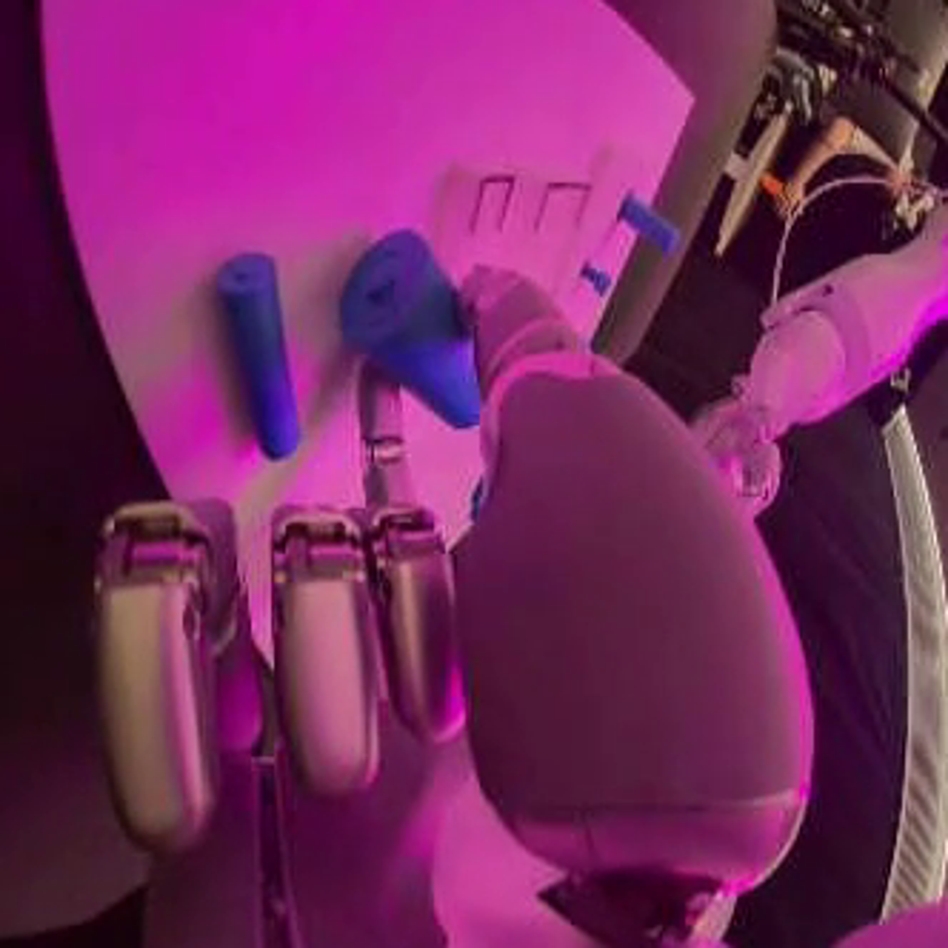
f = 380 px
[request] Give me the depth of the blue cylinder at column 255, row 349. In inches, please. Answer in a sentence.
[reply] The camera is separated from the blue cylinder at column 255, row 349 by 3 in.
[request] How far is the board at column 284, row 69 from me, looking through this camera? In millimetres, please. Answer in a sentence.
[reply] The range from the camera to the board at column 284, row 69 is 62 mm.
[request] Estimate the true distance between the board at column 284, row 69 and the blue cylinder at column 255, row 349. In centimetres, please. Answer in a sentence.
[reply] The real-world distance between the board at column 284, row 69 and the blue cylinder at column 255, row 349 is approximately 5 cm.
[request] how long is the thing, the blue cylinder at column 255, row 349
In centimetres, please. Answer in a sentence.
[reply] The overall length of the blue cylinder at column 255, row 349 works out to 5 cm.
